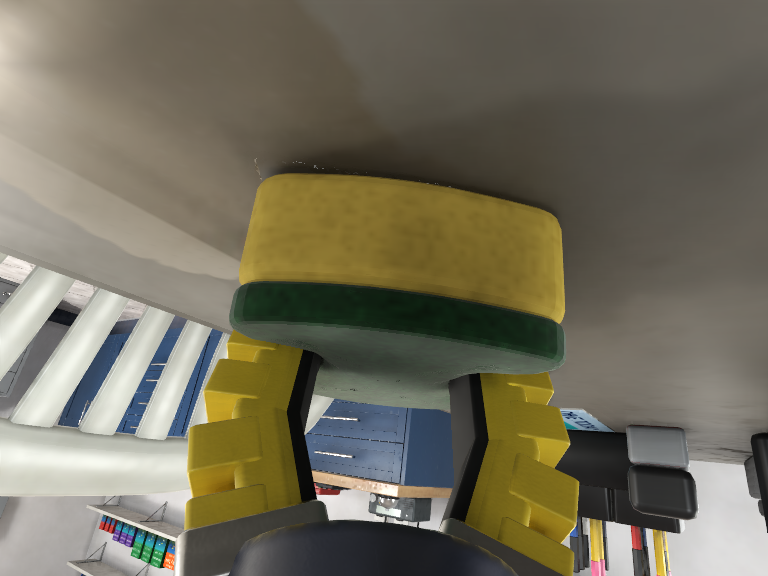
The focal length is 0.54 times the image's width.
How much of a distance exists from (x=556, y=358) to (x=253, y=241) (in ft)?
0.20

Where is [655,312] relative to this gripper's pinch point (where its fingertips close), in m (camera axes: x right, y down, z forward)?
(0.082, -0.008, 0.009)

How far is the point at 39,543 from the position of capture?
3160 millimetres

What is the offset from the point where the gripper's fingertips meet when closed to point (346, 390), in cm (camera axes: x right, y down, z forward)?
(-1.4, 1.8, 1.4)

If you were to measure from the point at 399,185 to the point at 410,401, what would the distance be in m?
0.08

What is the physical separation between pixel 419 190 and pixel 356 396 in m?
0.09

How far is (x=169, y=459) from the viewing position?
450mm

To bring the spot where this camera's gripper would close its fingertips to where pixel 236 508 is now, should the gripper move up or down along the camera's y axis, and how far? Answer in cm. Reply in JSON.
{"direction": "down", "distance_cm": 2.0}

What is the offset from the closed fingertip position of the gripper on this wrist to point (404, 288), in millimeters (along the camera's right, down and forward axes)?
(2, -15, -46)

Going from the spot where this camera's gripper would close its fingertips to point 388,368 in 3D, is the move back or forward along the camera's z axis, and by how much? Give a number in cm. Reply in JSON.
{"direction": "back", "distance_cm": 2.4}

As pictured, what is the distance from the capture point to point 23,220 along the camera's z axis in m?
0.13

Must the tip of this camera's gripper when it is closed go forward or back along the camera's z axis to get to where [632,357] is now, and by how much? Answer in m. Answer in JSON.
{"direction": "forward", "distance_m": 0.055}

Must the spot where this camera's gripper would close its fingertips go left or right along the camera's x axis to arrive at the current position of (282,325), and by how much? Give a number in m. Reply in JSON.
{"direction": "left", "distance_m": 0.019}

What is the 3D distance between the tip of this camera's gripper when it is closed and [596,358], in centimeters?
11.1

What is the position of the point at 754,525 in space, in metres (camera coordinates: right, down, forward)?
(1.267, 0.812, 1.454)

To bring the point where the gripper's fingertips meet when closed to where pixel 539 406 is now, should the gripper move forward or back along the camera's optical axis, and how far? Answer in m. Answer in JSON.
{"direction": "back", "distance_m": 0.027}

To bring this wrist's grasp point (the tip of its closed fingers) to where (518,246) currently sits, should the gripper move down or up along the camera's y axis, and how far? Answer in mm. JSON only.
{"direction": "up", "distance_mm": 23}

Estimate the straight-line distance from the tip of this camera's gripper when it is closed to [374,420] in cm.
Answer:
172.4

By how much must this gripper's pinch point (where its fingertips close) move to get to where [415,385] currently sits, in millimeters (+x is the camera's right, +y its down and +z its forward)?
(7, 11, -9)

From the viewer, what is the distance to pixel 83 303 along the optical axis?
10.366 ft
